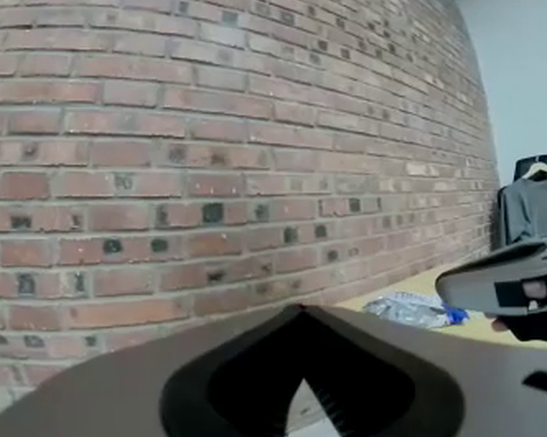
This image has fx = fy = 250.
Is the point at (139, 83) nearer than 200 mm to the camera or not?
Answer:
No.
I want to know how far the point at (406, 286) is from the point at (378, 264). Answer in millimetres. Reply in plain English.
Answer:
The point at (406, 286) and the point at (378, 264) sit about 103 mm from each other.
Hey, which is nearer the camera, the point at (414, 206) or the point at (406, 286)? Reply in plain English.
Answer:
The nearer to the camera, of the point at (414, 206) and the point at (406, 286), is the point at (406, 286).
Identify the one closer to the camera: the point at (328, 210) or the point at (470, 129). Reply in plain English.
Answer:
Of the point at (328, 210) and the point at (470, 129), the one in front from the camera's view is the point at (328, 210).
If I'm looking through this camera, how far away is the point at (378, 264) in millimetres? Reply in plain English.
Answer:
In camera coordinates, the point at (378, 264) has a depth of 694 mm.
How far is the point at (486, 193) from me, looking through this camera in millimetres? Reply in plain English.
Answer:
The point at (486, 193) lies at roughly 1088 mm from the camera.
